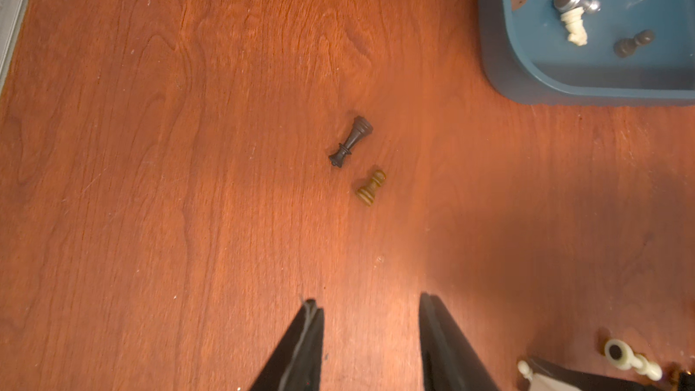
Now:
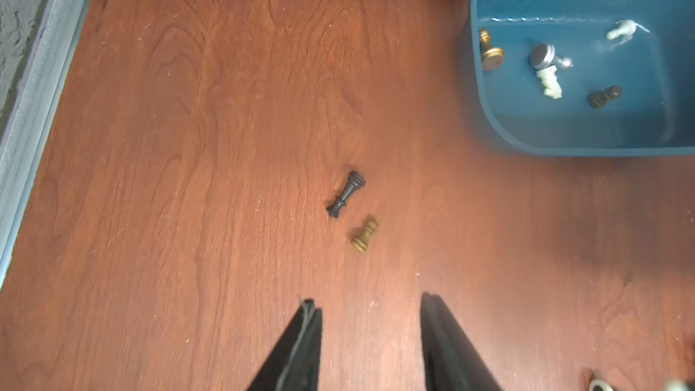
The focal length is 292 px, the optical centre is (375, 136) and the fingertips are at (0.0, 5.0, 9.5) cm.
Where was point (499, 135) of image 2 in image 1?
[528, 72]
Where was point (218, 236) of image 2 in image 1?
[208, 185]
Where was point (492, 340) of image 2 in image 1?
[504, 298]
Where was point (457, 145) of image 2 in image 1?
[472, 93]
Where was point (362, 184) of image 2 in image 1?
[369, 131]
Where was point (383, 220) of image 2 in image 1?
[391, 171]
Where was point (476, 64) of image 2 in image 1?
out of view
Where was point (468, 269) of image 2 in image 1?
[481, 225]
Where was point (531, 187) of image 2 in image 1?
[550, 139]
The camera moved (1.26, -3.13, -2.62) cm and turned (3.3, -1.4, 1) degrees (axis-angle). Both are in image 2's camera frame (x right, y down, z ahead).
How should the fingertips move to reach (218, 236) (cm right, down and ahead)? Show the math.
Match in image 1: (208, 185)
Lens distortion: small, but non-square pixels can throw off triangulation
Depth ≈ 26.1 cm
Right of the camera ≈ -14.0 cm
Down from the camera ≈ 8.3 cm
Offset = (right, down, depth) - fingertips = (-14.0, 8.3, 26.1) - (0.0, 5.0, 9.5) = (-14.0, 3.3, 16.6) cm
Is that point where the fingertips would close? no
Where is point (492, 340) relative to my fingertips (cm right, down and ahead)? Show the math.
Match in image 1: (504, 298)
Lens distortion: small
Corrected for the turn = (504, 298) rotated by (-3.3, 1.4, -1) degrees = (520, 320)
Parallax in x = 520 - 492 = 28 px
Pixels from centre = 520 - 375 = 145 px
Depth = (focal length × move right - pixels from centre × move ahead) / parallax = (292 × 1.26 - 145 × (-2.62)) / 28 = (367.92 - (-379.9)) / 28 = 747.82 / 28 = 26.7 cm
Right of the camera ≈ 10.8 cm
Down from the camera ≈ 17.5 cm
Offset = (right, down, depth) - fingertips = (10.8, 17.5, 26.7) - (0.0, 5.0, 9.5) = (10.8, 12.5, 17.2) cm
Is that point where the fingertips would close? no
